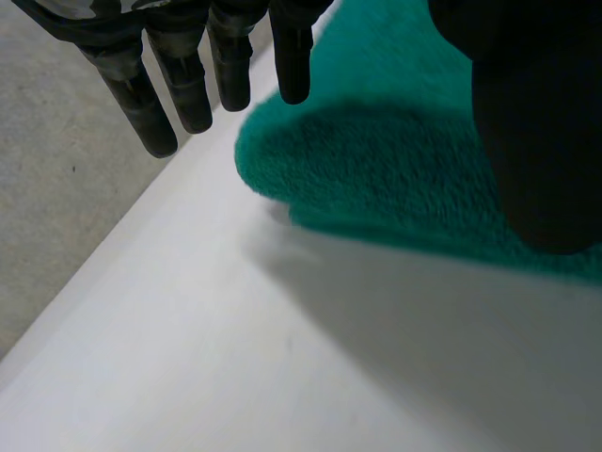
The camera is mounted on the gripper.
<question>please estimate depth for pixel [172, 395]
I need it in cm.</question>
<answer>Looks like 21.6 cm.</answer>
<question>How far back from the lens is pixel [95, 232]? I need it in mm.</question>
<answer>The camera is 594 mm from pixel [95, 232].</answer>
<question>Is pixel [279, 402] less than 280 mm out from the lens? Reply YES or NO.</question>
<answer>YES.</answer>
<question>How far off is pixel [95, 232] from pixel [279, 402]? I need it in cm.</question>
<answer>Close to 54.2 cm.</answer>
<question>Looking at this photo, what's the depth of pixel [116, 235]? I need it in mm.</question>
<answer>Close to 550 mm.</answer>
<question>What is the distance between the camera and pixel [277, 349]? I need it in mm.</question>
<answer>Close to 184 mm.</answer>
